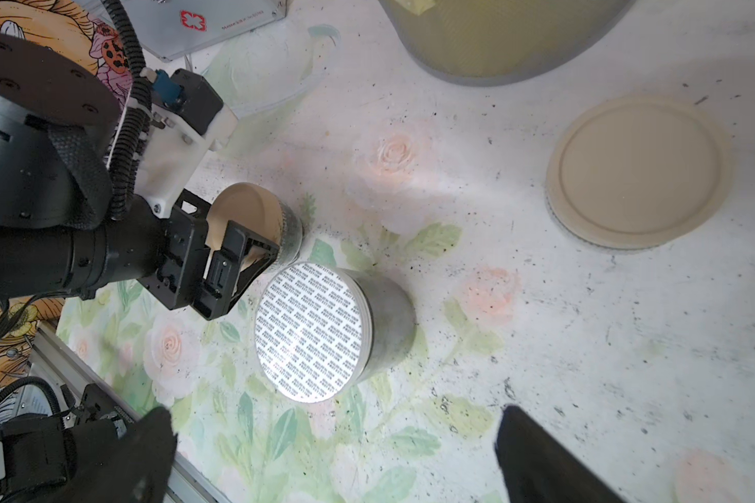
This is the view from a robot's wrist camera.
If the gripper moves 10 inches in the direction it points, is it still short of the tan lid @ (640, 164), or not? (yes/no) No
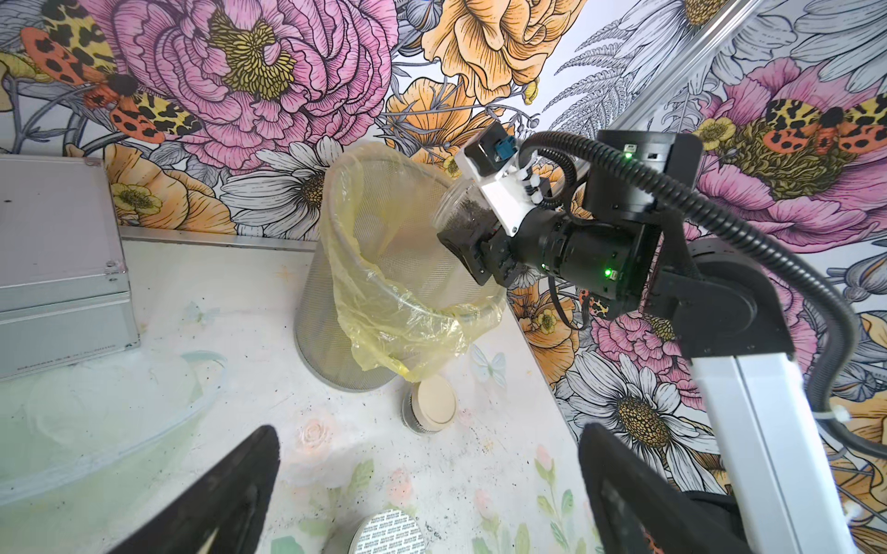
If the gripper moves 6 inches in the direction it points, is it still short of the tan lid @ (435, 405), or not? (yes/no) Yes
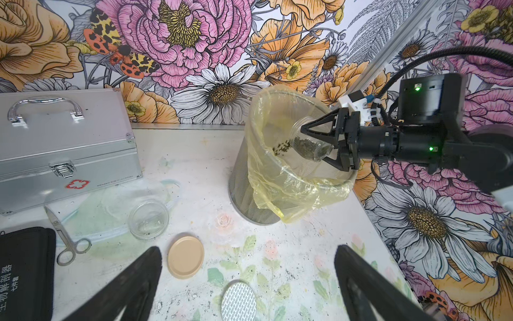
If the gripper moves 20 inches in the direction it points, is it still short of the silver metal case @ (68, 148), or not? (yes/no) No
